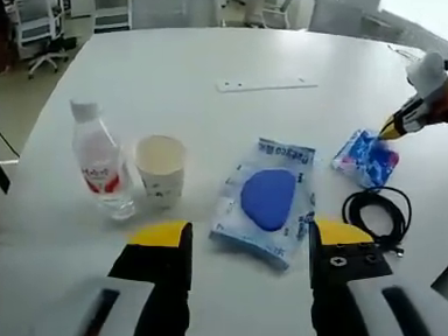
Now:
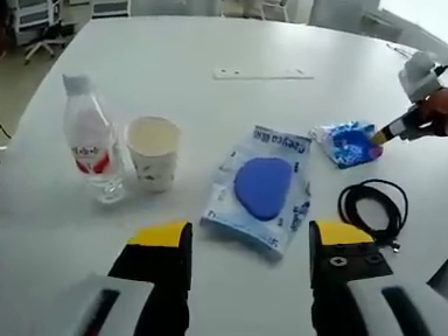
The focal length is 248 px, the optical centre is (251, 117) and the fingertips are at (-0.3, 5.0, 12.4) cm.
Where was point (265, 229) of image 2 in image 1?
[271, 240]
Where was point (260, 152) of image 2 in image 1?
[265, 164]
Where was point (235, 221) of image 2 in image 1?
[242, 233]
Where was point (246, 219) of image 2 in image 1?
[253, 231]
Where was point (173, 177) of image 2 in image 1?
[181, 193]
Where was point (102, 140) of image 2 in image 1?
[111, 161]
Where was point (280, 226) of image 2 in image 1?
[286, 236]
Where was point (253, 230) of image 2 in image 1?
[260, 241]
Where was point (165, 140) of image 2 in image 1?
[172, 159]
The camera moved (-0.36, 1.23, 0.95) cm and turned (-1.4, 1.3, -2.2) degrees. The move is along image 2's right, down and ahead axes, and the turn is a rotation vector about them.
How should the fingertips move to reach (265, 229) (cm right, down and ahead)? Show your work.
Match in image 1: (271, 240)
Lens distortion: too large to triangulate
Estimated depth ≈ 28.4 cm
Right of the camera ≈ 1.7 cm
Down from the camera ≈ 13.9 cm
From the fingertips = (right, down, depth) − fingertips = (1.7, 13.9, 28.4) − (-0.3, 5.0, 12.4) = (2.0, 8.9, 16.0) cm
Between the fingers? no
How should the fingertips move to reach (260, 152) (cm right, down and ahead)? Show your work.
Match in image 1: (265, 164)
Lens distortion: small
Corrected for the turn = (265, 164) rotated by (1.4, -1.3, 2.2) degrees = (258, 158)
Shift in y = 158 − 152 = 6 px, too small to triangulate
Estimated depth ≈ 39.3 cm
Right of the camera = (x − centre x) × depth / focal length = (260 − 251) × 39.3 / 248 = 1.4 cm
Down from the camera = (y − centre y) × depth / focal length = (152 − 117) × 39.3 / 248 = 5.5 cm
From the fingertips = (right, down, depth) − fingertips = (1.4, 5.5, 39.3) − (-0.3, 5.0, 12.4) = (1.7, 0.5, 26.9) cm
Between the fingers? no
